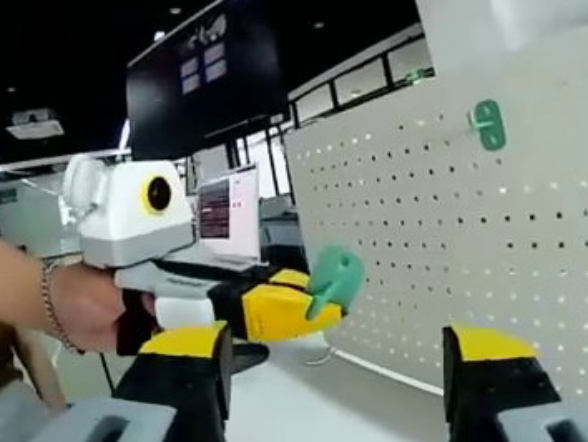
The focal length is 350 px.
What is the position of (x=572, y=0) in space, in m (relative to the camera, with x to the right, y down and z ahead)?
(2.020, -1.527, 1.565)

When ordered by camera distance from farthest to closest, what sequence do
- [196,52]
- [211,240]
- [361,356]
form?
[211,240] > [196,52] > [361,356]

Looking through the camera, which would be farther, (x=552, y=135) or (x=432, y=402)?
(x=432, y=402)

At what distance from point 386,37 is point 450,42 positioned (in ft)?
4.225

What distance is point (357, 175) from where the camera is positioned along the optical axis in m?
0.426

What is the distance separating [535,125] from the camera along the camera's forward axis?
22.7 cm

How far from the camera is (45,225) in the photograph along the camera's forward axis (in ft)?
16.537

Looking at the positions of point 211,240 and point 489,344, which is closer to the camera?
point 489,344

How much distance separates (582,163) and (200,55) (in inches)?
32.30

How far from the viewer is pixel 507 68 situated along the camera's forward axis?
0.233m

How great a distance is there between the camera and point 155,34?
115.69 inches

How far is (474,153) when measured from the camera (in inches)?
11.20

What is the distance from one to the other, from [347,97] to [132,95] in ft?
12.558

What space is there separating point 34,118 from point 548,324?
5901 millimetres

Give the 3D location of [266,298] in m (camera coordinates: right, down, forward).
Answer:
(-0.014, 0.039, 0.172)

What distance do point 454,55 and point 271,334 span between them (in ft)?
9.694

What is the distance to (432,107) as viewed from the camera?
309 mm

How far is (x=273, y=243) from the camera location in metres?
3.273

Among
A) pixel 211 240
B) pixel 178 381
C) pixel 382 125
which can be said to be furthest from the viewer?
pixel 211 240

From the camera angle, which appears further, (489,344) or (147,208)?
(147,208)

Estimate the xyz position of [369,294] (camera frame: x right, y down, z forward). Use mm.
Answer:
(99, 102, 461)

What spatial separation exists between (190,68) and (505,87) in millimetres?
766

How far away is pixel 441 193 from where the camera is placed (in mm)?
328
